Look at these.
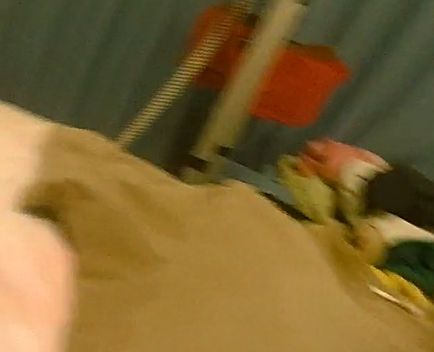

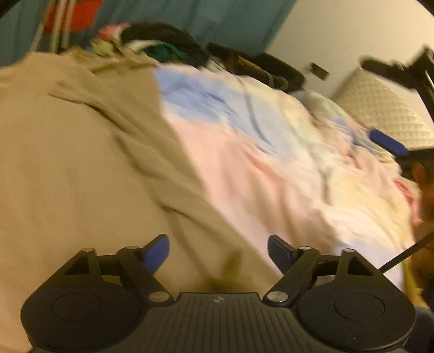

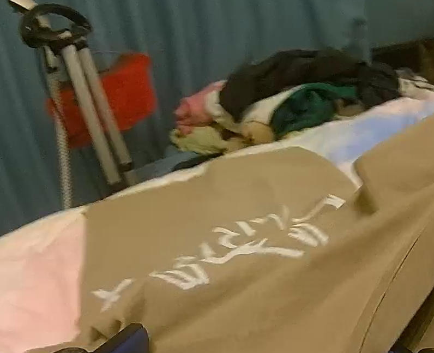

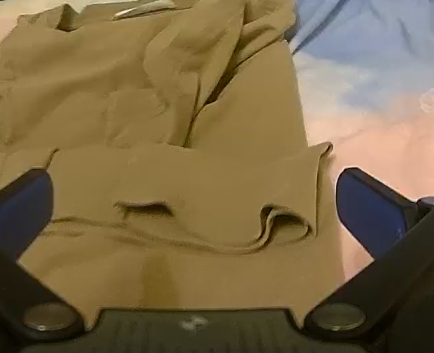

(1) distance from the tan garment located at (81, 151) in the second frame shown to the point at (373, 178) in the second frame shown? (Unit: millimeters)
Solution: 853
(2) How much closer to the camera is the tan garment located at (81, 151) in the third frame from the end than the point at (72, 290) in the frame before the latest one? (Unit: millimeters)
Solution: 148
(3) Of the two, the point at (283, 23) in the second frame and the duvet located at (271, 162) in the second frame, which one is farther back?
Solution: point at (283, 23) in the second frame
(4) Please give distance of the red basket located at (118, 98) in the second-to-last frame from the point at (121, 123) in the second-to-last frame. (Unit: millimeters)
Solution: 76
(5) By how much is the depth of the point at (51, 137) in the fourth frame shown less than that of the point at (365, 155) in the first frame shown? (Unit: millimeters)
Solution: 960
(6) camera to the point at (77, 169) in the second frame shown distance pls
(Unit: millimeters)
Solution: 204
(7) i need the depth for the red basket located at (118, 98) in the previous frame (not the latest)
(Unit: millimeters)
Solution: 1186
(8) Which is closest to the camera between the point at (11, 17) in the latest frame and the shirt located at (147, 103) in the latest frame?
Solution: shirt located at (147, 103) in the latest frame
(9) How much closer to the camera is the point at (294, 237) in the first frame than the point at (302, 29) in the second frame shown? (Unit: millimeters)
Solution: 737
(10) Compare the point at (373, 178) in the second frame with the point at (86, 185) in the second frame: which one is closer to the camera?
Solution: point at (86, 185) in the second frame
